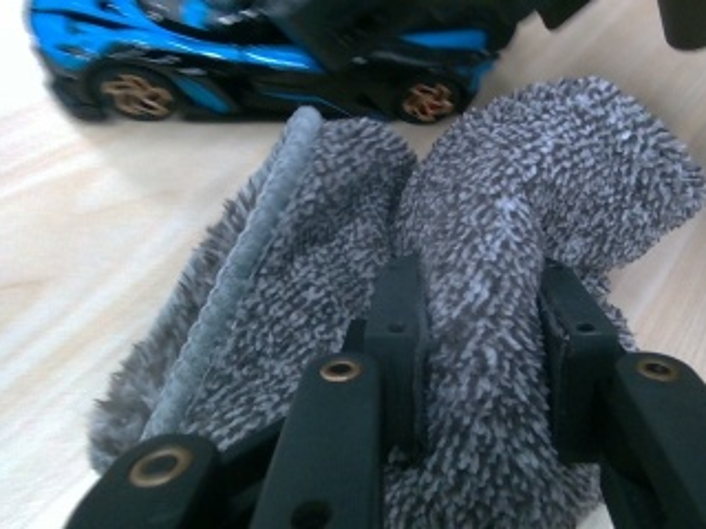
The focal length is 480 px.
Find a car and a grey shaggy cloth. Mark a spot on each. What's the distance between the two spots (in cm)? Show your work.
Car: pixel (151, 60), depth ≈ 13.4 cm
Grey shaggy cloth: pixel (557, 177), depth ≈ 8.6 cm
Gap across the image ≈ 11.0 cm
Depth gap = 13.4 - 8.6 = 4.8 cm
Straight-line distance = √(gap across the image² + depth gap²) = √(11.0² + 4.8²) = 12.0 cm
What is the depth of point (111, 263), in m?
0.131
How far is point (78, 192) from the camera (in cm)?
13.7
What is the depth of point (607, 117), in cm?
9.1
